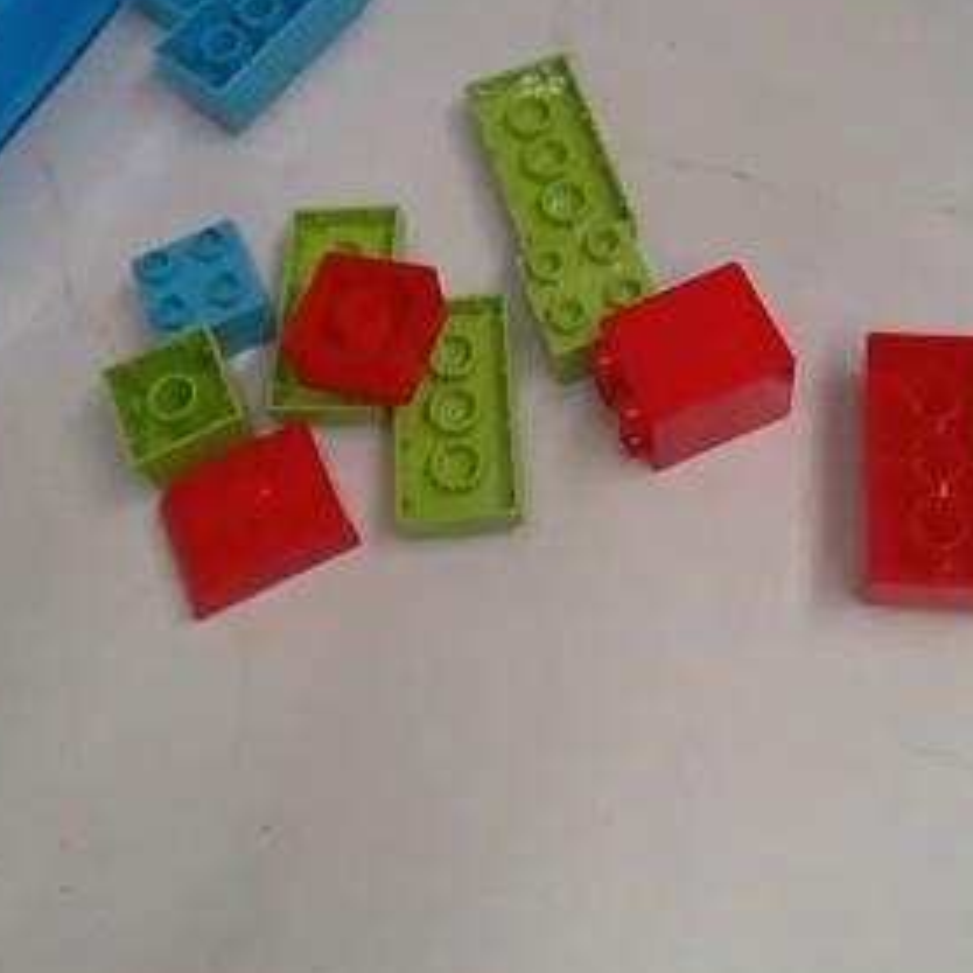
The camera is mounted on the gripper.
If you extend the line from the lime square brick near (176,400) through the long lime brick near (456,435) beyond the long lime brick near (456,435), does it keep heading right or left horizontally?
right
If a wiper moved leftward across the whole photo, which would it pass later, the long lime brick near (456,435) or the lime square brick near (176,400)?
the lime square brick
